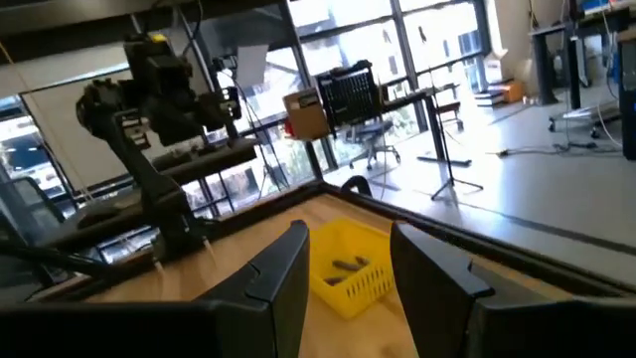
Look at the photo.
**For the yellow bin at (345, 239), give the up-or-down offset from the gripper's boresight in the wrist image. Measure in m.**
down by 0.209

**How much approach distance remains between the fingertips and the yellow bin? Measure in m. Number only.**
0.344

